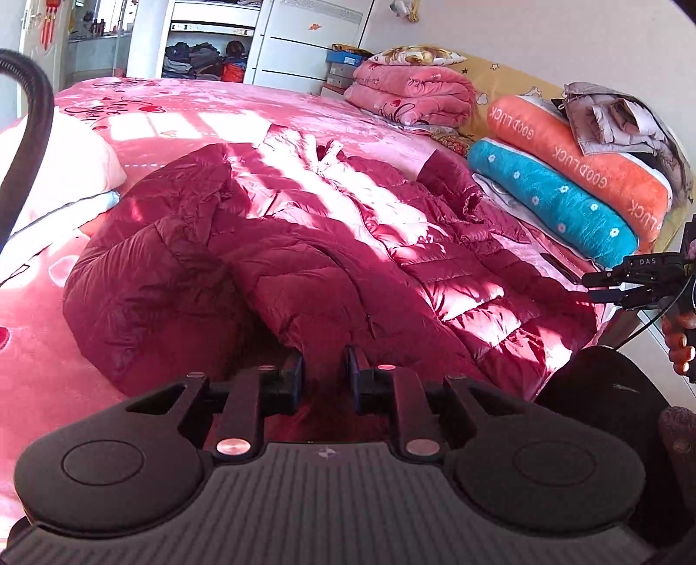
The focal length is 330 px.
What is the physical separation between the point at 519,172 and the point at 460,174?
394 millimetres

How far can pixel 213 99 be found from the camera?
3.145ft

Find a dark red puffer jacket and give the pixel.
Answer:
(348, 261)

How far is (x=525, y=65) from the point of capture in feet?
3.739

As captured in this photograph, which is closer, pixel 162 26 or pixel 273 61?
pixel 162 26

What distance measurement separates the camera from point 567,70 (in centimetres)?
94.8

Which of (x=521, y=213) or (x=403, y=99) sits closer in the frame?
(x=521, y=213)

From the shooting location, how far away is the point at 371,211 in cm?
46.9

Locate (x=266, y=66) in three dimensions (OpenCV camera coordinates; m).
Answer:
(-0.497, -1.617, 2.127)

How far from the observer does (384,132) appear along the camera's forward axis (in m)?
1.099

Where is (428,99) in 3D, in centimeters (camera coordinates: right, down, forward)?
(43.8, -78.1, 126.2)

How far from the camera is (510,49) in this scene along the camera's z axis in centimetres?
118.5

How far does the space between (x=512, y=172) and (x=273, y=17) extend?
216.3 cm

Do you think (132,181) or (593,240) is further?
(593,240)

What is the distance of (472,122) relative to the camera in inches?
55.21

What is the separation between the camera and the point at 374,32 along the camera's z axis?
6.880 feet

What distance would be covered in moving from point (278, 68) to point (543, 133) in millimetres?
2152

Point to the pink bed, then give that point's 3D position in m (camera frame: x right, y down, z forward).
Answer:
[174,113], at (-0.403, -0.417, 0.701)

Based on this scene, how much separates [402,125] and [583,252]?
0.943 metres
